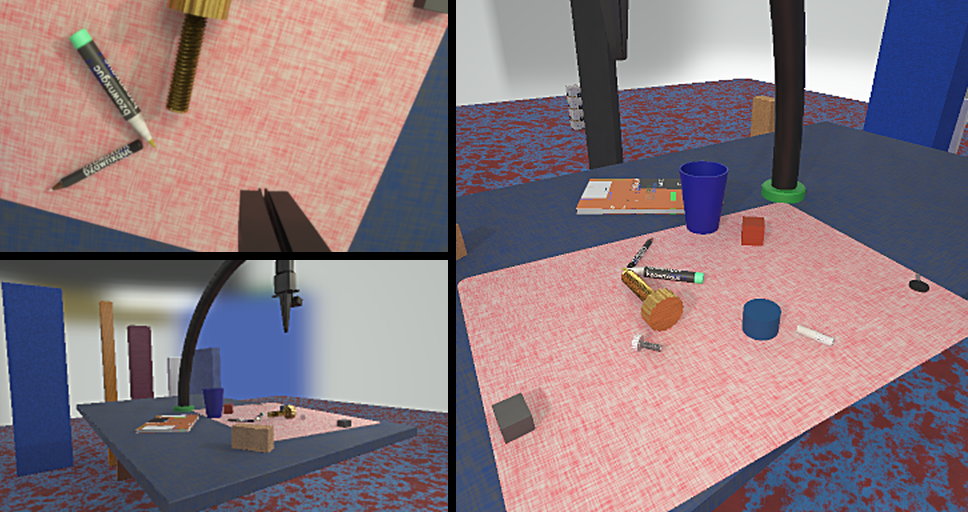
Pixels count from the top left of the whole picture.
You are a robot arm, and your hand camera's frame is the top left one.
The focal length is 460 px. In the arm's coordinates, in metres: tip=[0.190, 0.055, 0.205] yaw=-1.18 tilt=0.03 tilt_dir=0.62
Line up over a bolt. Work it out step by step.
Bolt: at (192, 35)
Going straight down, the gripper lands at: (214, 36)
Error right in the picture ≈ -0.020 m
Error up in the picture ≈ 0.005 m
Picture right, in the arm's axes = (cos(yaw), sin(yaw)) = (cos(-1.18), sin(-1.18)) = (0.381, -0.925)
Picture up, in the arm's axes = (-sin(yaw), cos(yaw)) = (0.925, 0.381)
Move = error right × picture right + error up × picture up = -0.020 × (0.381, -0.925) + 0.005 × (0.925, 0.381) = (-0.003, 0.020) m
Target = tip + move = (0.190, 0.055) + (-0.003, 0.020) = (0.187, 0.075) m
Length of the move = √((-0.003)² + 0.020²) = 0.02022 m
Lined up to begin with (within 0.02 m)? 0.02022 ≥ 0.02, so no
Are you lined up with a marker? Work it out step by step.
Marker: at (110, 82)
Going straight down, the gripper lands at: (214, 36)
Error right in the picture ≈ -0.087 m
Error up in the picture ≈ -0.038 m
Picture right, in the arm's axes = (cos(yaw), sin(yaw)) = (cos(-1.18), sin(-1.18)) = (0.381, -0.925)
Picture up, in the arm's axes = (-sin(yaw), cos(yaw)) = (0.925, 0.381)
Move = error right × picture right + error up × picture up = -0.087 × (0.381, -0.925) + (-0.038) × (0.925, 0.381) = (-0.068, 0.066) m
Target = tip + move = (0.190, 0.055) + (-0.068, 0.066) = (0.122, 0.121) m
Length of the move = √((-0.068)² + 0.066²) = 0.095 m
Lined up (within 0.02 m)? 0.095 ≥ 0.02, so no
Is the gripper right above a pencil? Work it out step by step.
Pencil: at (99, 164)
Going straight down, the gripper lands at: (214, 36)
Error right in the picture ≈ -0.099 m
Error up in the picture ≈ -0.115 m
Picture right, in the arm's axes = (cos(yaw), sin(yaw)) = (cos(-1.18), sin(-1.18)) = (0.381, -0.925)
Picture up, in the arm's axes = (-sin(yaw), cos(yaw)) = (0.925, 0.381)
Move = error right × picture right + error up × picture up = -0.099 × (0.381, -0.925) + (-0.115) × (0.925, 0.381) = (-0.144, 0.048) m
Target = tip + move = (0.190, 0.055) + (-0.144, 0.048) = (0.046, 0.103) m
Length of the move = √((-0.144)² + 0.048²) = 0.152 m
Lined up (within 0.02 m)? 0.152 ≥ 0.02, so no
